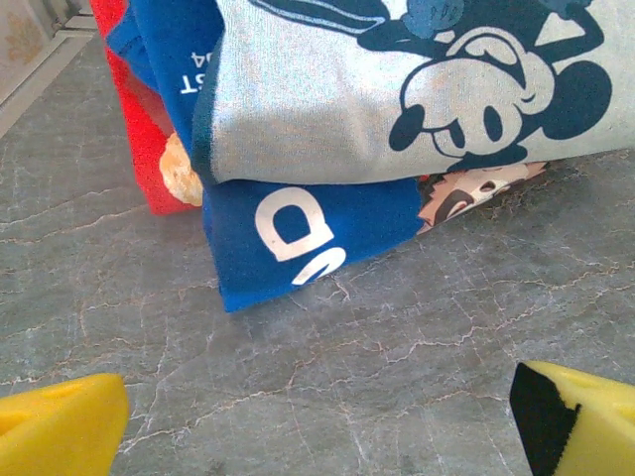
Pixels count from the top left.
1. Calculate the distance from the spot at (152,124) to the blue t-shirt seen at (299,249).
10.0 cm.
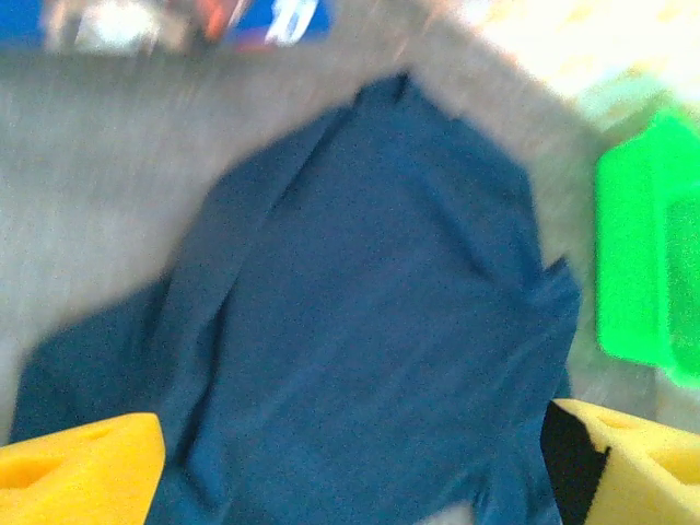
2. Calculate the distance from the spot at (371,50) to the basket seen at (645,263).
43.2 cm.
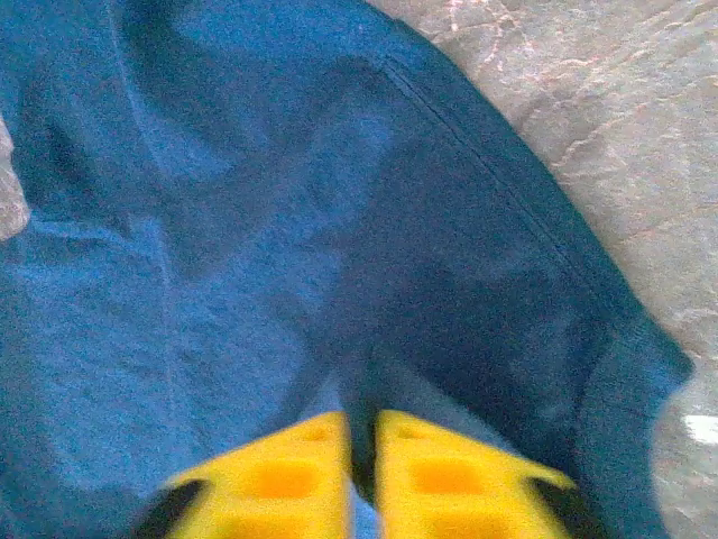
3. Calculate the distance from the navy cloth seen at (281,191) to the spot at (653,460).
17.7 cm.
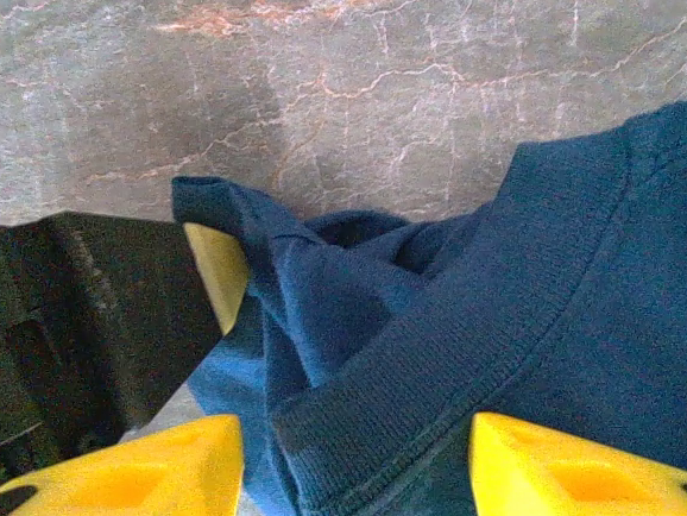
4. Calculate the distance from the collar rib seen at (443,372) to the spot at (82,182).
17.8 cm.
